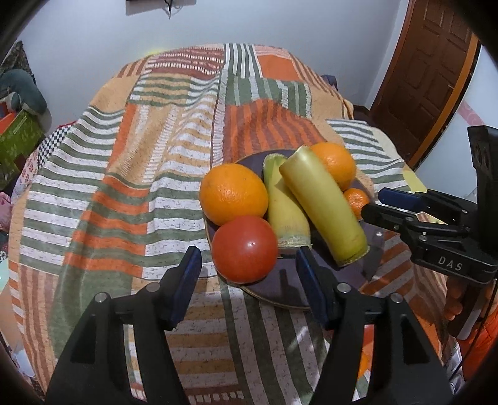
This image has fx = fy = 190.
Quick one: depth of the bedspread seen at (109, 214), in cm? 16.9 centimeters
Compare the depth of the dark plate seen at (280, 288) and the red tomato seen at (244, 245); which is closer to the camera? the red tomato
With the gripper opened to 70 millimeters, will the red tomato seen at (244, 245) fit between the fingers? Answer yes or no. yes
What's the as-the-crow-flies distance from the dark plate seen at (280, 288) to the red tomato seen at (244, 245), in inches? 2.3 inches
